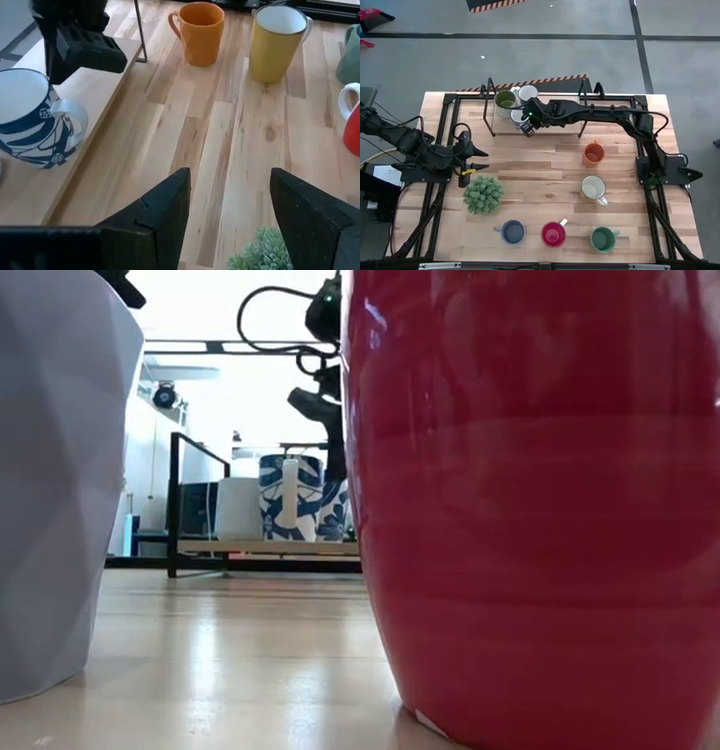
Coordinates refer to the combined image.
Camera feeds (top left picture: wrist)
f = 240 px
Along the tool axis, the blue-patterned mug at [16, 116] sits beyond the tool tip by 13.7 centimeters.
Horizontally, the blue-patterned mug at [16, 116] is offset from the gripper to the left.
